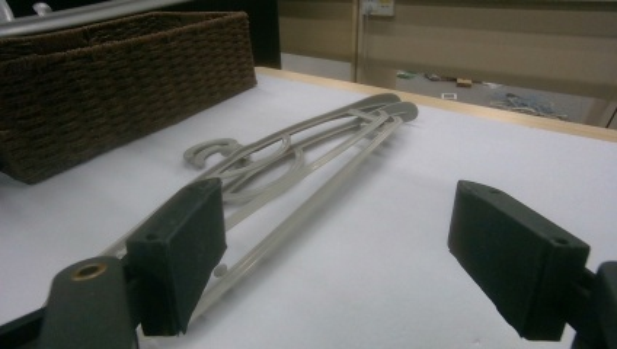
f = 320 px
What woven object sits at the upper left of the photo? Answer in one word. Basket
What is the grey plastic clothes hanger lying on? A flat white surface
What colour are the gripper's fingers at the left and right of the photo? The gripper's fingers are a very dark, nearly black colour.
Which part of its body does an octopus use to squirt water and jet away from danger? An octopus squirts water through its siphon to jet away.
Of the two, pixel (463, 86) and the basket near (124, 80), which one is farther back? Pixel (463, 86)
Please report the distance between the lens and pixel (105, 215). ~0.30 m
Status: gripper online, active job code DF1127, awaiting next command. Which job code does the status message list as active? DF1127
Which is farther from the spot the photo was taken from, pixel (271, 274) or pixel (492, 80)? Pixel (492, 80)
